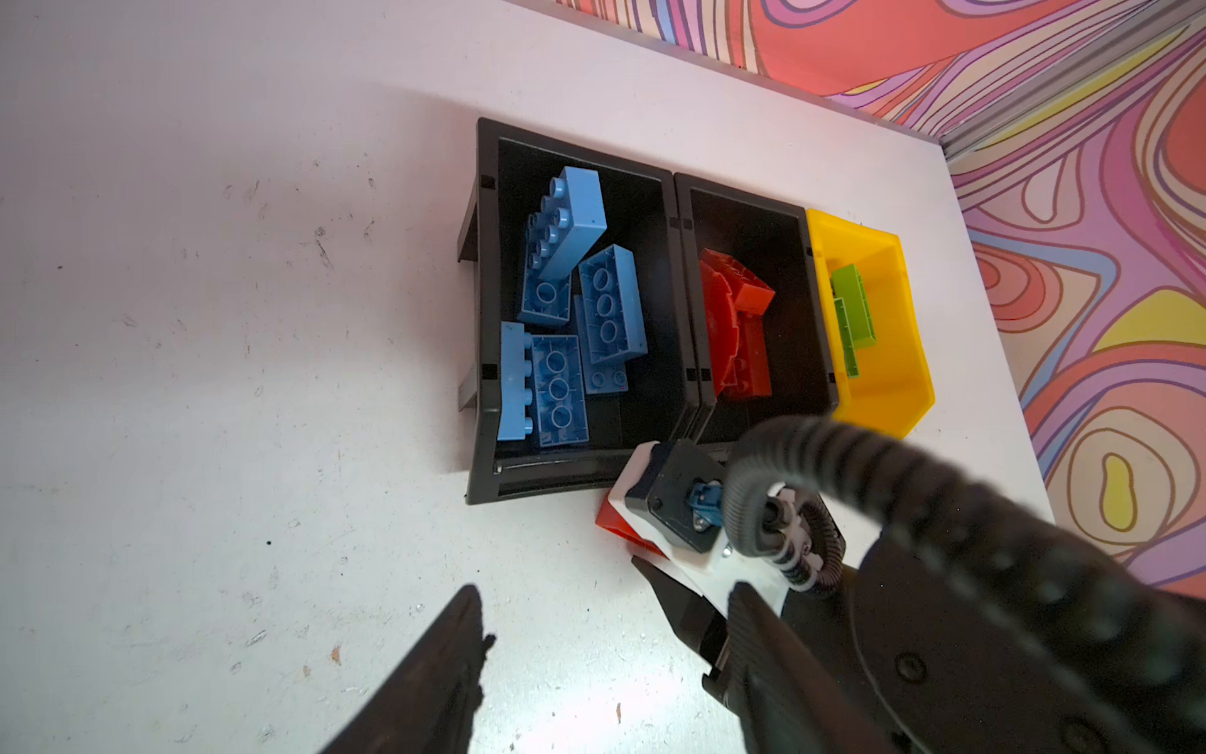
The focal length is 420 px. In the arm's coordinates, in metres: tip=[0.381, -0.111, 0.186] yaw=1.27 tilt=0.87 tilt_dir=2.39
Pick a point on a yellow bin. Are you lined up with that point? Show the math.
Yellow bin: at (894, 365)
Spot straight below the gripper: (469, 546)
Gap right in the picture: about 0.342 m
Gap up in the picture: about 0.131 m
Picture right, in the arm's axes = (cos(yaw), sin(yaw)) = (cos(1.27), sin(1.27)) = (0.296, 0.955)
Picture up, in the arm's axes = (-sin(yaw), cos(yaw)) = (-0.955, 0.296)
Move = gap right * picture right + gap up * picture up = 0.342 * (0.296, 0.955) + 0.131 * (-0.955, 0.296) = (-0.024, 0.365) m
Target = tip + move = (0.381, -0.111) + (-0.024, 0.365) = (0.357, 0.254) m
Length of the move = sqrt((-0.024)^2 + 0.365^2) = 0.366 m
Lined up (within 0.02 m)? 0.366 >= 0.02, so no
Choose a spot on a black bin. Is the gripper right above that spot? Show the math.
Black bin: at (686, 274)
Spot straight below the gripper: (469, 546)
Gap right in the picture: about 0.100 m
Gap up in the picture: about 0.146 m
Picture right, in the arm's axes = (cos(yaw), sin(yaw)) = (cos(1.27), sin(1.27)) = (0.296, 0.955)
Picture up, in the arm's axes = (-sin(yaw), cos(yaw)) = (-0.955, 0.296)
Move = gap right * picture right + gap up * picture up = 0.100 * (0.296, 0.955) + 0.146 * (-0.955, 0.296) = (-0.110, 0.139) m
Target = tip + move = (0.381, -0.111) + (-0.110, 0.139) = (0.271, 0.028) m
Length of the move = sqrt((-0.110)^2 + 0.139^2) = 0.177 m
Lined up (within 0.02 m)? 0.177 >= 0.02, so no
